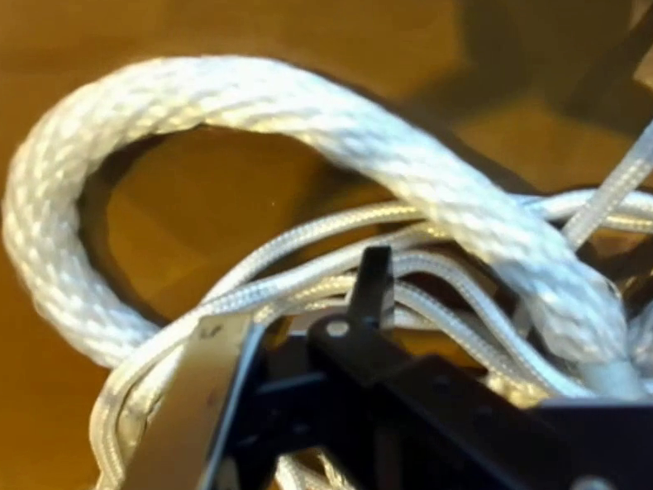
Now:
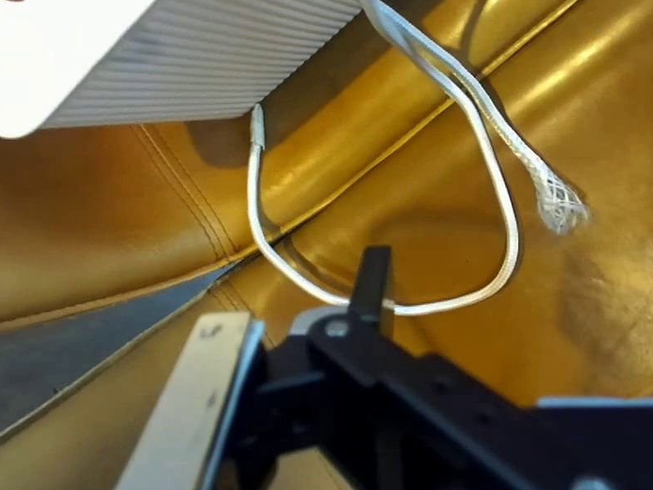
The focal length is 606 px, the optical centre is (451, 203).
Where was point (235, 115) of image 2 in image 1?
out of view
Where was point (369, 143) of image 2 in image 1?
out of view
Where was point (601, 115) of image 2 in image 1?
out of view
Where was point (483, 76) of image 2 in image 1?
out of view
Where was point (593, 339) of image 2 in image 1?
hidden
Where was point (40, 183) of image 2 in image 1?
out of view
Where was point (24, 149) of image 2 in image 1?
out of view
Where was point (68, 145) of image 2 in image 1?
out of view
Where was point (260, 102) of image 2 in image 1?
out of view
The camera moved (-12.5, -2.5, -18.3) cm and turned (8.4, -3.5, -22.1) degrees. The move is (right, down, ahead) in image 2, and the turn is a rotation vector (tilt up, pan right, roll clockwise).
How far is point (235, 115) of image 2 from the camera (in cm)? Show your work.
Match in image 1: out of view, so can't triangulate
Depth by eye: about 38.2 cm
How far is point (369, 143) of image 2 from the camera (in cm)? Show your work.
Match in image 1: out of view, so can't triangulate
Depth by eye: about 37.3 cm
